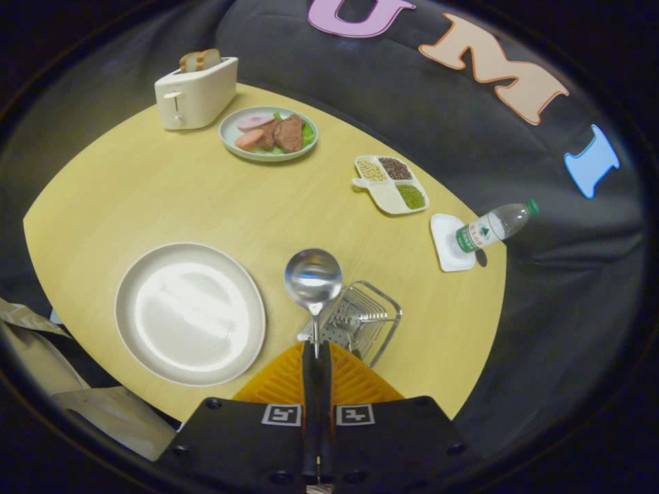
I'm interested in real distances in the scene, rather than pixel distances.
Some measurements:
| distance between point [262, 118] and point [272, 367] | 0.527 m. |
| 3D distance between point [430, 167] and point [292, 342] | 0.598 m. |
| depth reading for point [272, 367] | 0.103 m. |
